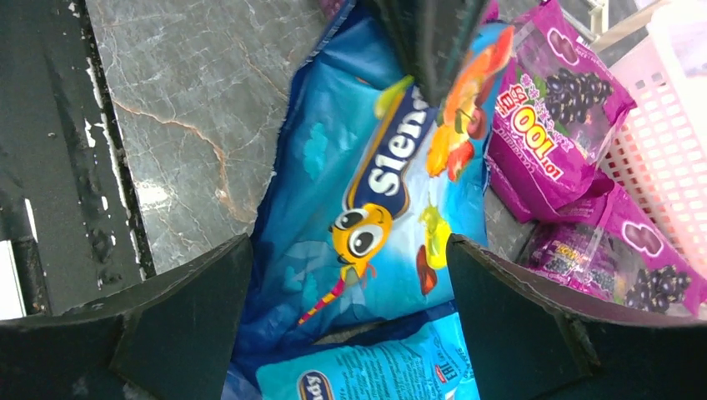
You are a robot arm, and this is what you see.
Suppose the purple grape bag at (565, 103) and a cup placed at the exact middle of the image trade positions. Which way does the cup travel, right or left? Answer: right
If the camera pans steadily, which direction, left or right, keeps the purple grape bag at (565, 103) in view the longest? Answer: right
